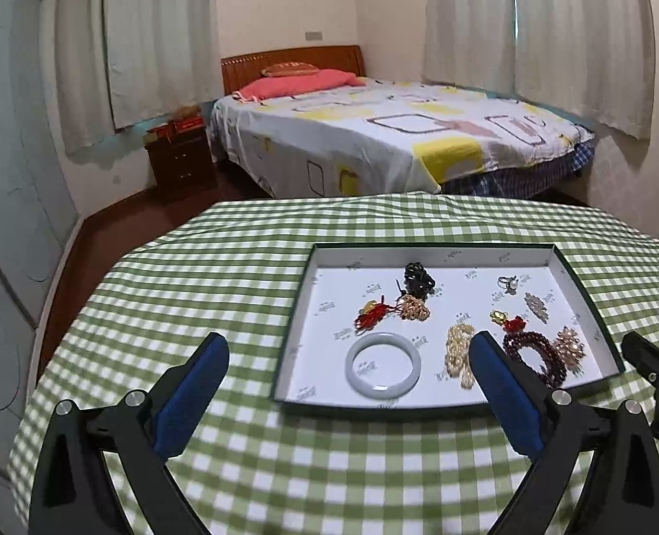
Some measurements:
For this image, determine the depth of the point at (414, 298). about 31.4 cm
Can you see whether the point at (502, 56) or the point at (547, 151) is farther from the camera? the point at (502, 56)
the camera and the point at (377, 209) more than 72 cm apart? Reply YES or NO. NO
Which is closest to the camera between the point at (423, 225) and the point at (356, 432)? the point at (356, 432)
